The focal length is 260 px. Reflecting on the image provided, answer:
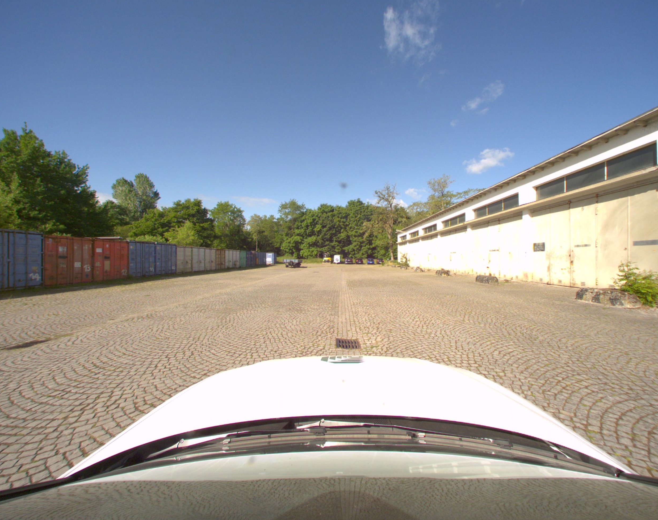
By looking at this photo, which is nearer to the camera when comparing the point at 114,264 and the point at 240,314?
the point at 240,314

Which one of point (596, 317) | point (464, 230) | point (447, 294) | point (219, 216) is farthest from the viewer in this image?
point (219, 216)

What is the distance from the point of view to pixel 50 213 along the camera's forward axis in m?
29.3

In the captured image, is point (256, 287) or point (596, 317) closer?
point (596, 317)

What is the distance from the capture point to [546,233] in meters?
11.8

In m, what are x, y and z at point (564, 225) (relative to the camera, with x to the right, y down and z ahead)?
(10.30, -1.47, 10.86)

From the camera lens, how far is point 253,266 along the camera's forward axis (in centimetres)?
4203

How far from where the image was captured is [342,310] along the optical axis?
25.4ft

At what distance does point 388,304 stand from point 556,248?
30.1 feet

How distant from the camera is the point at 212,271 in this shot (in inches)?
1100

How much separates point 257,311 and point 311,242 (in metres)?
64.4

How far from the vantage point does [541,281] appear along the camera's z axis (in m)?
12.2

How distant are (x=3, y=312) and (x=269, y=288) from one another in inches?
325

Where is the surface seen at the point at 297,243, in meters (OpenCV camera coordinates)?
(-8.75, -4.65, 73.27)

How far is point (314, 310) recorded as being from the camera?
769 centimetres

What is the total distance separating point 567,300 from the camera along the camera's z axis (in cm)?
772

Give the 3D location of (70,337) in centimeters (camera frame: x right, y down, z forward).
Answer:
(-519, 153, 540)

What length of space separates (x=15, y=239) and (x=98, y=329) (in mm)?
10775

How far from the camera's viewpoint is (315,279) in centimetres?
1842

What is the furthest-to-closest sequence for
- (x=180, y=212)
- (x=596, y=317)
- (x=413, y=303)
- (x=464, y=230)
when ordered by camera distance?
(x=180, y=212) > (x=464, y=230) > (x=413, y=303) > (x=596, y=317)

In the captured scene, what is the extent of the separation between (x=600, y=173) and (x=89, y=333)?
1623cm

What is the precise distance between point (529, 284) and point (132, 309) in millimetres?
16189

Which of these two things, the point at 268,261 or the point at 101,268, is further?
the point at 268,261
